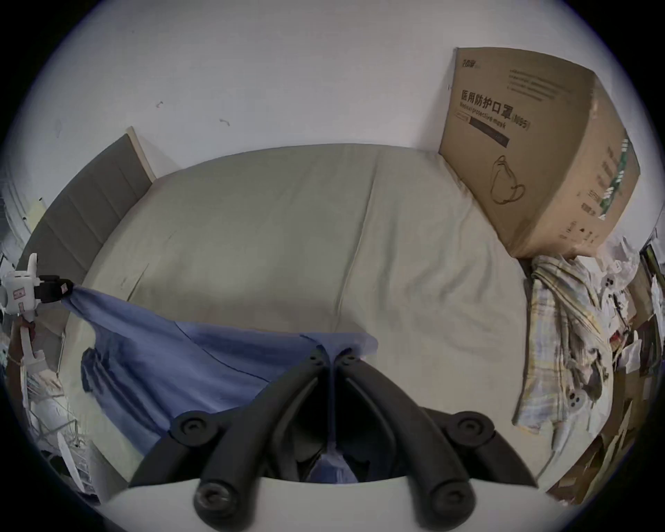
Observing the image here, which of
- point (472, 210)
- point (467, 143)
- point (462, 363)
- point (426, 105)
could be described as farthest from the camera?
point (426, 105)

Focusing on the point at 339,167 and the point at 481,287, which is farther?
the point at 339,167

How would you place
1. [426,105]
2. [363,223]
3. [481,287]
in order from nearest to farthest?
[481,287], [363,223], [426,105]

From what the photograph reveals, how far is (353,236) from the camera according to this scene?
14.90 inches

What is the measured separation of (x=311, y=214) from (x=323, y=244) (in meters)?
0.095

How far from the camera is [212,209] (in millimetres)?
465

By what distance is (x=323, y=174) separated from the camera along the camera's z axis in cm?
53.6

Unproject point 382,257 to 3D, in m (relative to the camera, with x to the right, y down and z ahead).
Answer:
(0.091, -0.016, 0.345)

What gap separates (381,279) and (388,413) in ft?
0.900

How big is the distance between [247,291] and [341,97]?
2.406ft

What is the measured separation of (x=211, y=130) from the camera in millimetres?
629

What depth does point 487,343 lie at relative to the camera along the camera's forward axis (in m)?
0.238

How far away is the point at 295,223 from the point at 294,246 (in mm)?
67

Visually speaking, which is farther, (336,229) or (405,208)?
(405,208)

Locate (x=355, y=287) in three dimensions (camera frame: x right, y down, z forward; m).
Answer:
(0.038, 0.033, 0.311)

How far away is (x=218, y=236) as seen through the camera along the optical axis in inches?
15.65

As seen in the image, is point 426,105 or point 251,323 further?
point 426,105

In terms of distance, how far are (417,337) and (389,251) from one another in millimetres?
162

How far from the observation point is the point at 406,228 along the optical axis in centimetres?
38.9

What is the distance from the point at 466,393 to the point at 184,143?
127.7cm

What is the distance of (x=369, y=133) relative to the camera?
671mm

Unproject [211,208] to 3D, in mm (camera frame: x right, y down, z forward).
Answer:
(-339, -163, 472)

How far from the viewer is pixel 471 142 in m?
0.453
